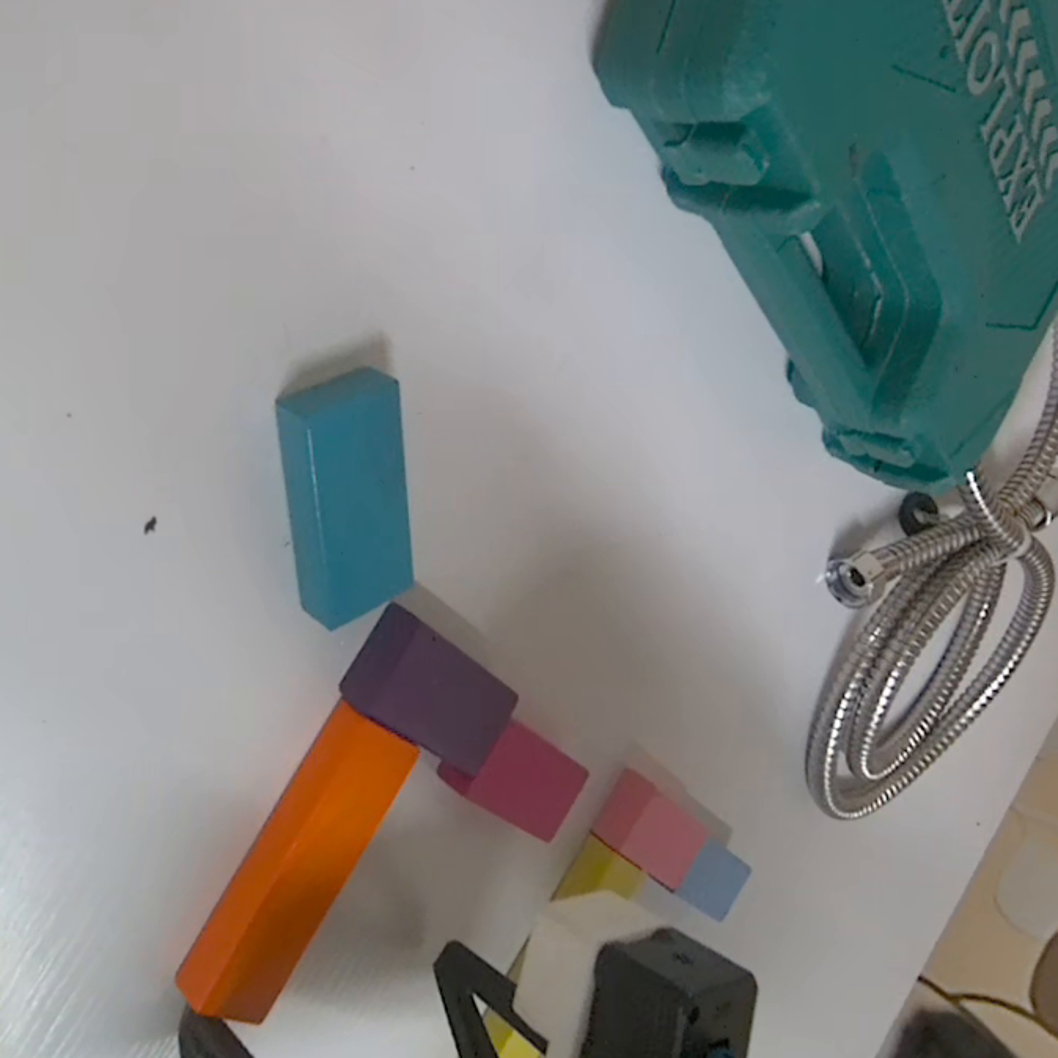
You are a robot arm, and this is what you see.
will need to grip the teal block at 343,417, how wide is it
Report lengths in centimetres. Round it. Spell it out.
Three centimetres.
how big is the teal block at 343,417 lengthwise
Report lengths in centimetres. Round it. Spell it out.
Six centimetres.
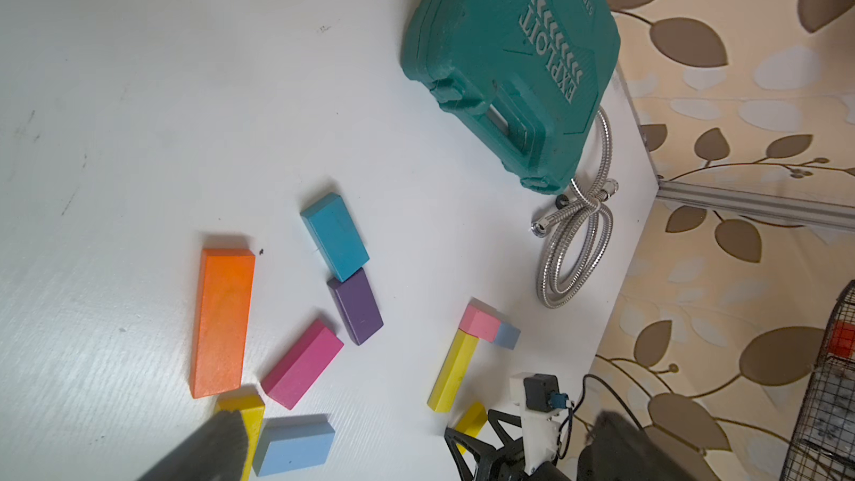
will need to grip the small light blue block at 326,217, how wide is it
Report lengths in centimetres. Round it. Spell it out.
Three centimetres.
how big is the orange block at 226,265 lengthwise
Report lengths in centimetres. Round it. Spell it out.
Nine centimetres.
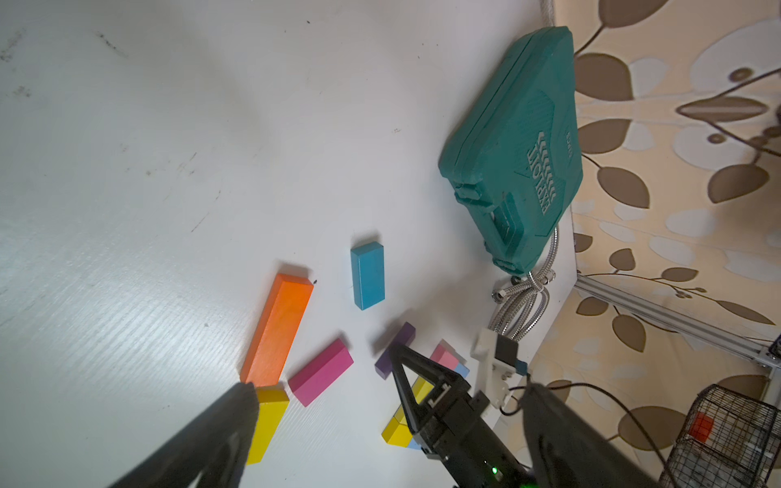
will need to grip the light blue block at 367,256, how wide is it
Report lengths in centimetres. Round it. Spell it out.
Three centimetres.
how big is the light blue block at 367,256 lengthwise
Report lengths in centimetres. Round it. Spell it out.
Six centimetres.
